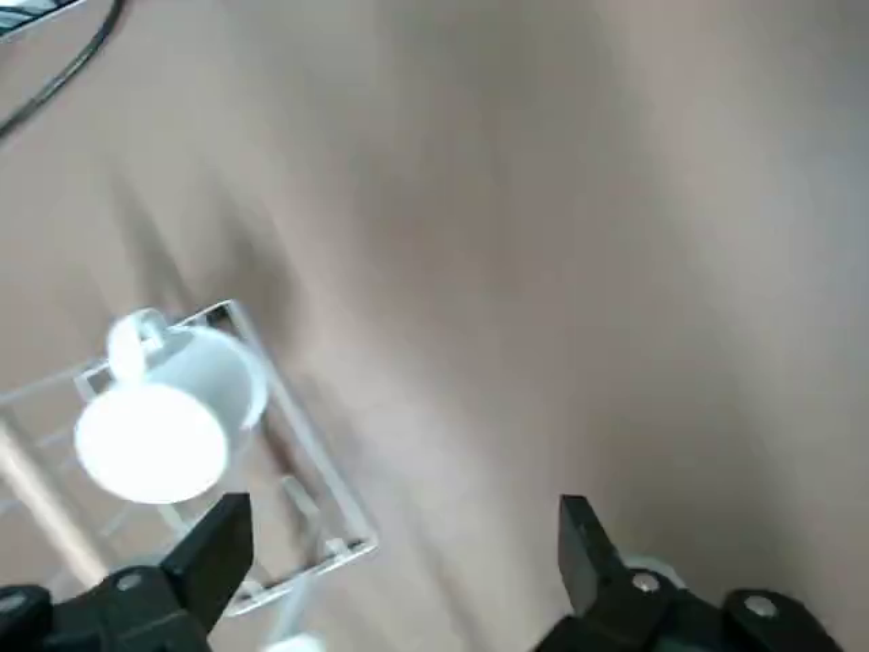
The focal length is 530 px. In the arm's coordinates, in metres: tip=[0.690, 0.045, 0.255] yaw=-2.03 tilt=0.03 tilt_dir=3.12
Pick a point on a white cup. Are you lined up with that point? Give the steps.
White cup: pixel (171, 414)
Going straight down, the gripper lands at: (427, 348)
Error right in the image ≈ -0.117 m
Error up in the image ≈ -0.001 m
Image right, in the arm's axes = (cos(yaw), sin(yaw)) = (cos(-2.03), sin(-2.03)) = (-0.443, -0.896)
Image up, in the arm's axes = (-sin(yaw), cos(yaw)) = (0.896, -0.443)
Move = error right × image right + error up × image up = -0.117 × (-0.443, -0.896) + (-0.001) × (0.896, -0.443) = (0.051, 0.105) m
Goal = tip + move = (0.690, 0.045) + (0.051, 0.105) = (0.741, 0.150) m
Length of the move = √(0.051² + 0.105²) = 0.117 m
Lined up (within 0.02 m)? 0.117 ≥ 0.02, so no
